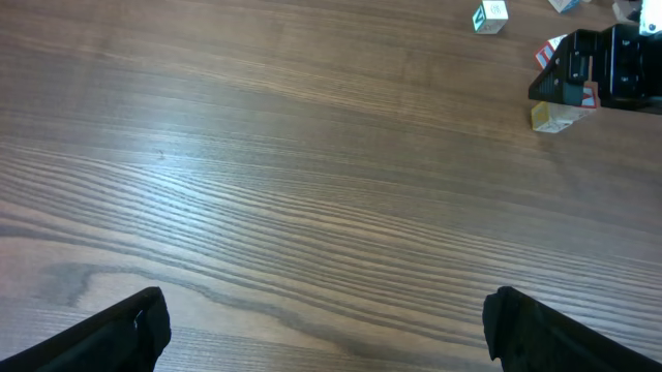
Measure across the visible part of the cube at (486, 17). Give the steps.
Real size ≈ 4.2 cm
Edges: (473, 17), (507, 17)
Size in pixels = 507 - 473 = 34 px
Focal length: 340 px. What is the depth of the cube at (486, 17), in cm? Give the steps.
Depth = focal length · real size / size in pixels = 340 · 4.2 / 34 = 42.0 cm
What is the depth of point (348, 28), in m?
0.439
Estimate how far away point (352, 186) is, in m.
0.383
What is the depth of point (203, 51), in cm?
41.2
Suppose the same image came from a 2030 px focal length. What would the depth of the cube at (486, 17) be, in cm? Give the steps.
Depth = focal length · real size / size in pixels = 2030 · 4.2 / 34 = 250.8 cm
